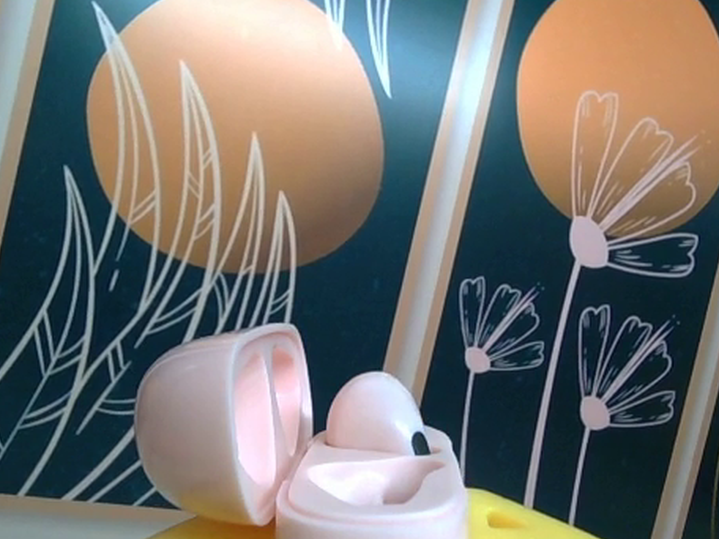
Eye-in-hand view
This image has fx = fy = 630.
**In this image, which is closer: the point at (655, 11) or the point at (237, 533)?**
the point at (237, 533)

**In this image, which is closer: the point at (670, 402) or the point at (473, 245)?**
the point at (473, 245)

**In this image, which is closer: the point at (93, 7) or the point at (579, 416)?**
the point at (93, 7)

